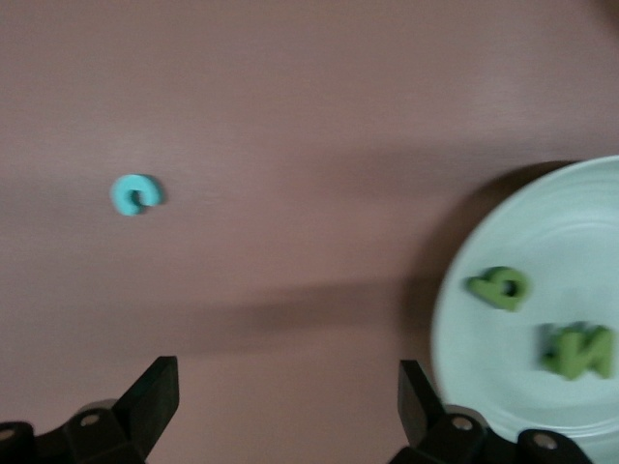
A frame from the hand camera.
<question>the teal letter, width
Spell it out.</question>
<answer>Three centimetres</answer>
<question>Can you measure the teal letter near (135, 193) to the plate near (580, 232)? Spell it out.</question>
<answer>Twenty-seven centimetres</answer>
